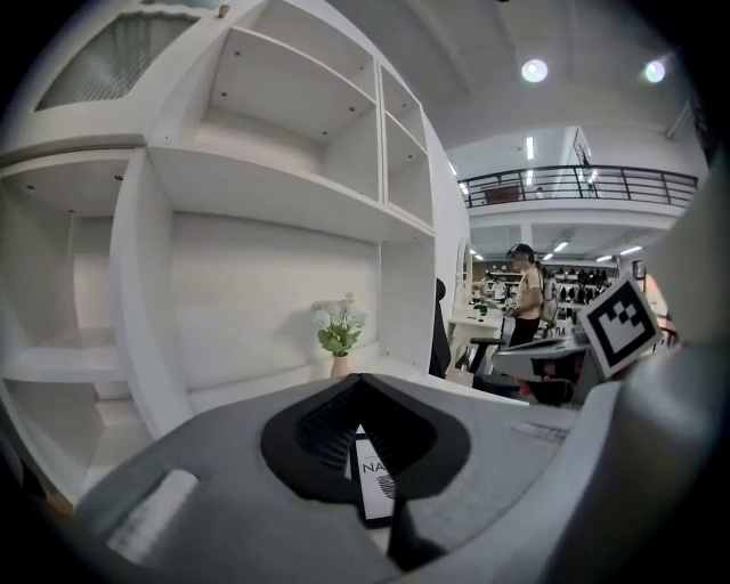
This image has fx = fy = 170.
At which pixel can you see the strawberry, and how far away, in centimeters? I can't see the strawberry here.
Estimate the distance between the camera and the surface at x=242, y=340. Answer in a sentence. Looking through the camera, the surface at x=242, y=340 is about 38.4 centimeters away.
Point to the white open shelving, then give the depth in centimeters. x=262, y=261, 41.6 centimeters
